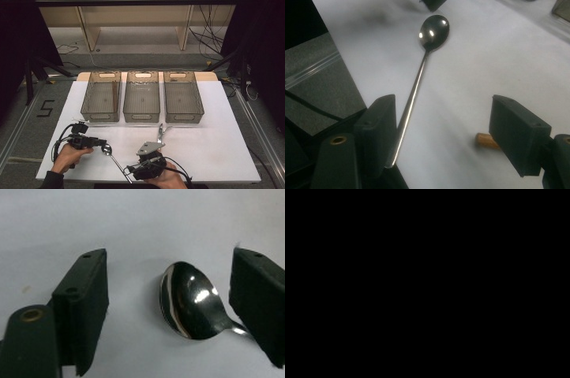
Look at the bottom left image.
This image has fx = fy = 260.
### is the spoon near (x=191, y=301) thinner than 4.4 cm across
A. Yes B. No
A

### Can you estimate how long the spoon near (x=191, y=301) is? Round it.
4 cm

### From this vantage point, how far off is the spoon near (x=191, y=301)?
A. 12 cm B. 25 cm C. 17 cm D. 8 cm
A

